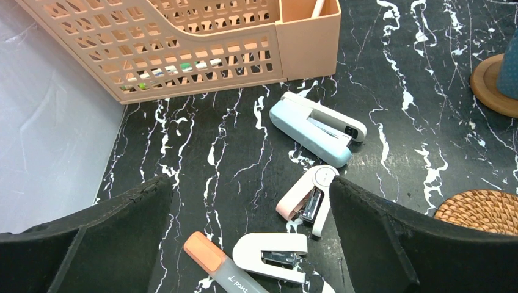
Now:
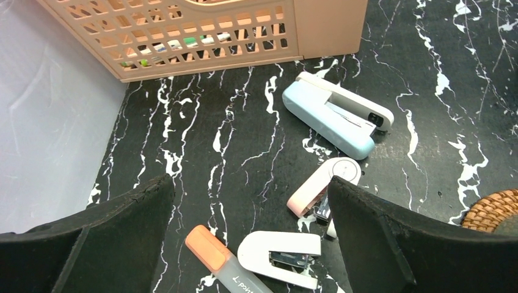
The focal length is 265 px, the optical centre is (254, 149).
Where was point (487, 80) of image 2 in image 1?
[444, 96]
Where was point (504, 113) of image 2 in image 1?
[459, 124]
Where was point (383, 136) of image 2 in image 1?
[359, 146]
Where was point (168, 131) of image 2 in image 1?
[166, 148]
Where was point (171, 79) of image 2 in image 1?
[167, 100]
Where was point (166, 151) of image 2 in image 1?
[164, 166]
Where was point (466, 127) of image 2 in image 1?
[429, 137]
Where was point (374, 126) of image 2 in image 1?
[350, 138]
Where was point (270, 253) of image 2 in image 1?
[262, 252]
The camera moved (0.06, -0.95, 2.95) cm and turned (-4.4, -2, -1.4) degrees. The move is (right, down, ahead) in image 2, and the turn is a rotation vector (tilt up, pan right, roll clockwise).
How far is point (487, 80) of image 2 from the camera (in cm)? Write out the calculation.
Match in image 1: (444, 96)
Lens distortion: small
With the camera's turn undone = (444, 96) rotated by (4.4, 2, 1.4) degrees = (464, 78)
Parallax in x = 464 − 487 = -23 px
Pixels from centre = 464 − 254 = 210 px
Depth = (focal length × move right − pixels from centre × move ahead) / parallax = (265 × 0.06 − 210 × 2.95) / (-23) = (15.9 − 619.5) / (-23) = -603.6 / (-23) = 26.2 cm
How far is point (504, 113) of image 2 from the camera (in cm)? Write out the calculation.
Match in image 1: (459, 124)
Lens distortion: small
With the camera's turn undone = (459, 124) rotated by (4.4, 2, 1.4) degrees = (477, 108)
Parallax in x = 477 − 504 = -27 px
Pixels from centre = 477 − 254 = 223 px
Depth = (focal length × move right − pixels from centre × move ahead) / parallax = (265 × 0.06 − 223 × 2.95) / (-27) = (15.9 − 657.85) / (-27) = -641.95 / (-27) = 23.8 cm
